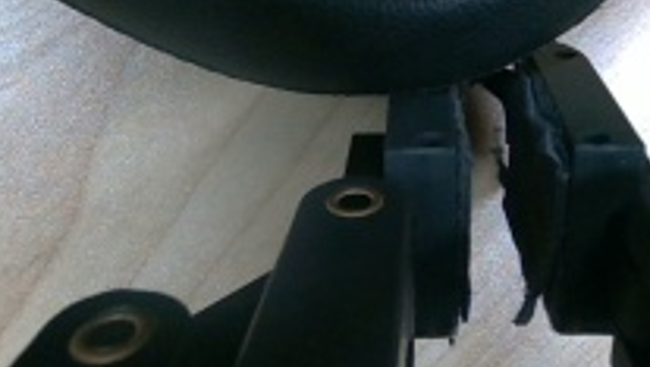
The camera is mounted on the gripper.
Q1. Estimate depth: point (133, 61). A rough figure will do.
A1. Roughly 11 cm

Q2. Depth to point (284, 136), please. A rough figure will do.
A2. Roughly 11 cm

Q3. Next: point (252, 218) or point (450, 14), which is closer to the camera?
A3. Point (450, 14)

